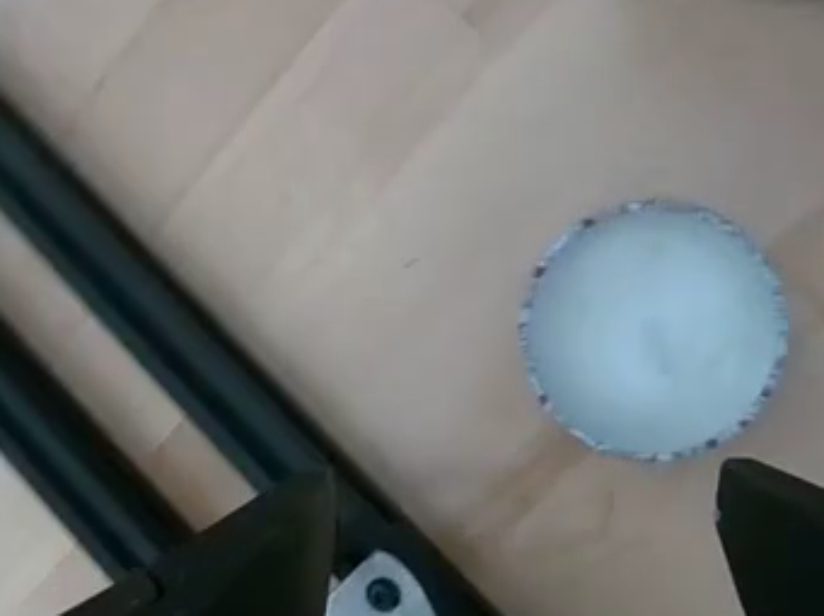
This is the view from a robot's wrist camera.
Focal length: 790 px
Judging by the image, how wide do you think the round tealight candle is?
1. 2 inches 2. 5 inches
1
Report the depth value at the round tealight candle.
1. 3 inches 2. 7 inches 3. 2 inches 4. 4 inches
2
